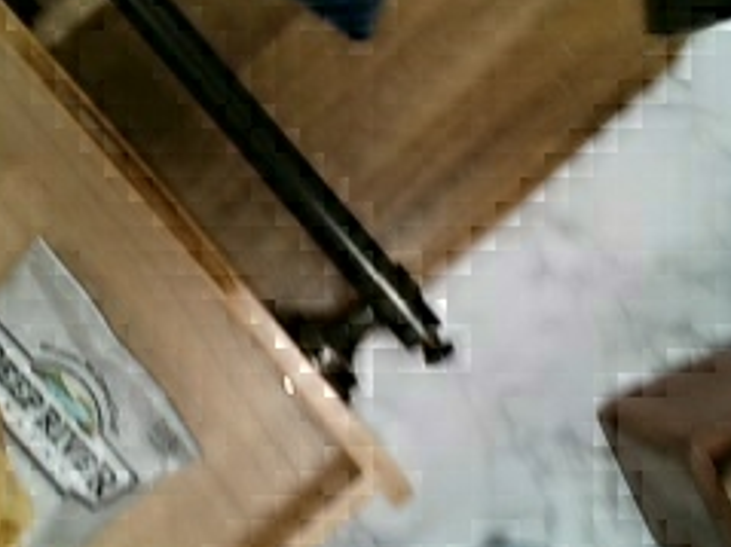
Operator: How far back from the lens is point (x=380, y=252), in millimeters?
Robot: 430
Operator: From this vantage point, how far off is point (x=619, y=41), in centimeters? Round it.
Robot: 51
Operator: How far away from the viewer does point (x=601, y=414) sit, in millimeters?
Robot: 514
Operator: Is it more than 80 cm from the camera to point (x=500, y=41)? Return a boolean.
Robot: False
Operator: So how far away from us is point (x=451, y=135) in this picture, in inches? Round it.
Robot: 20
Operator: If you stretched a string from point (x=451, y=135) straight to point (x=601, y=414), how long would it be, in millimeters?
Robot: 170
